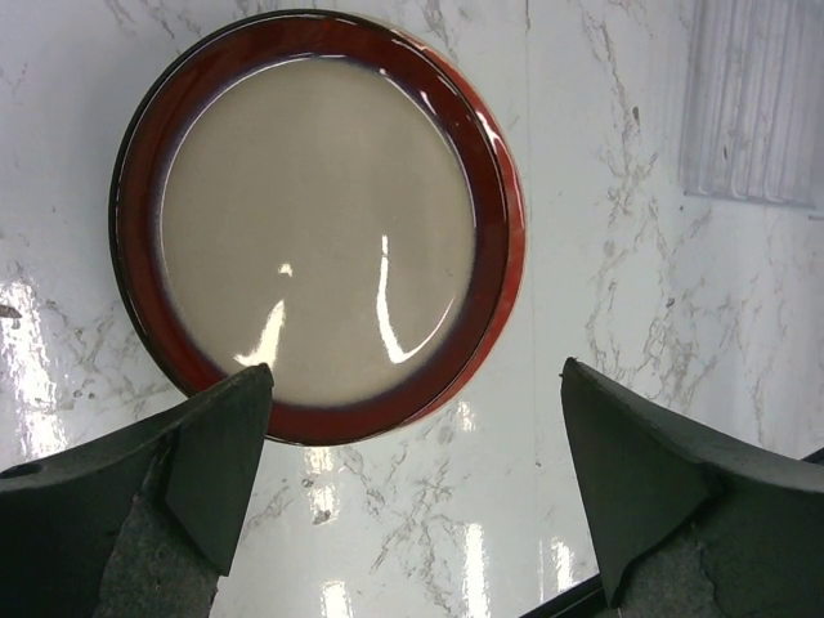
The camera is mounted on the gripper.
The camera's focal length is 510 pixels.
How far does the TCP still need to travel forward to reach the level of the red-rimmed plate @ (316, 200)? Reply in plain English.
Still 12.1cm.
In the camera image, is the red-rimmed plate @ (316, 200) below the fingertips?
No.
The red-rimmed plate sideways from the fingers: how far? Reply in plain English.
4.9cm to the left, approximately.
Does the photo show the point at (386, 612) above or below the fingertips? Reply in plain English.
In the photo, the point at (386, 612) is below the fingertips.
